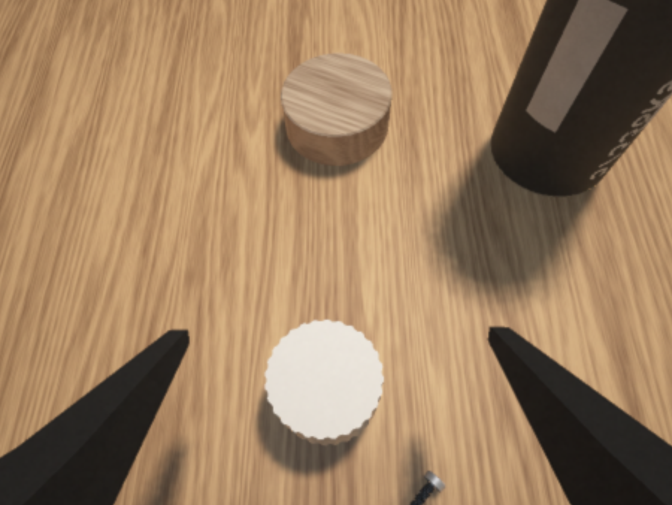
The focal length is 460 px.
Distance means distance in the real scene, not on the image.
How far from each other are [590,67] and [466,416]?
12.5 cm

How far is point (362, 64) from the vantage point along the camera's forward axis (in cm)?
22.2

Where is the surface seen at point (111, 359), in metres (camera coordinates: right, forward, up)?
(-0.091, 0.181, -0.043)

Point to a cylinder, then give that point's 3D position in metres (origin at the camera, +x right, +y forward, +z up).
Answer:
(336,108), at (0.000, 0.210, 0.064)

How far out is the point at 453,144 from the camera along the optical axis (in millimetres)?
226

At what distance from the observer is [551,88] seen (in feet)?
0.543

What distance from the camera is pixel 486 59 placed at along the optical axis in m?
0.251

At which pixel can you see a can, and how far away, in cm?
[626, 36], 13.8 cm

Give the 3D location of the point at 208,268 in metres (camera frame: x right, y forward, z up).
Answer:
(-0.056, 0.199, -0.007)

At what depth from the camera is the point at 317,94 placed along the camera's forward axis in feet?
0.701

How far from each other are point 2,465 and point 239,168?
17.4cm

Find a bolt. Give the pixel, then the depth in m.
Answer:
(415, 504), 0.151 m

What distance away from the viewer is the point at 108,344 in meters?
0.184

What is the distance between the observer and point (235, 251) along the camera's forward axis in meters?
0.202

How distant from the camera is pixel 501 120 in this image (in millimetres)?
204

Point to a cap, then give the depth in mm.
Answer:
(324,381), 149 mm
